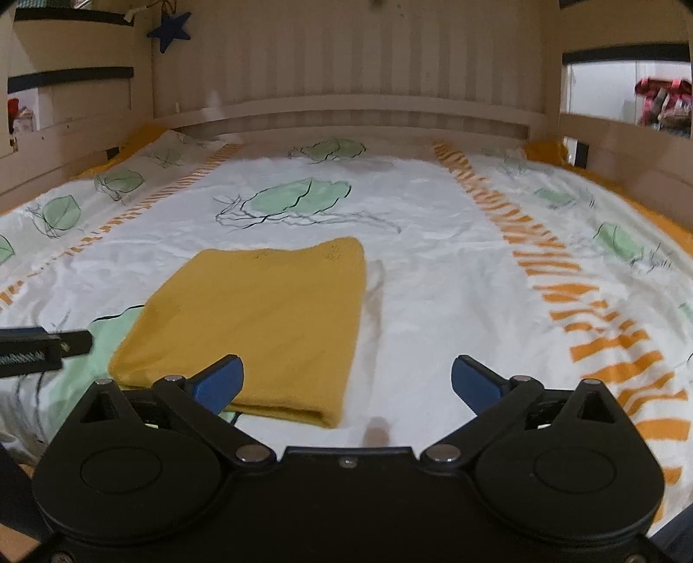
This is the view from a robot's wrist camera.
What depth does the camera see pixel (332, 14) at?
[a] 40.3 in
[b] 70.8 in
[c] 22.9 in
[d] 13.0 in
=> a
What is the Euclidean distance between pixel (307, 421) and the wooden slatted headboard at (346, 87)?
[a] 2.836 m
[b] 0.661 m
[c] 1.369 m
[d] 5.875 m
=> c
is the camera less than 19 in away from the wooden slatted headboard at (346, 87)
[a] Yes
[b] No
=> b
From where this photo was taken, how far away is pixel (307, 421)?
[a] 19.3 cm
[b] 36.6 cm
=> a
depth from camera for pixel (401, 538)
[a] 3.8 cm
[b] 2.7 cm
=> a
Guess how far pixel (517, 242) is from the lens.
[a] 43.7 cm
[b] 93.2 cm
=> a
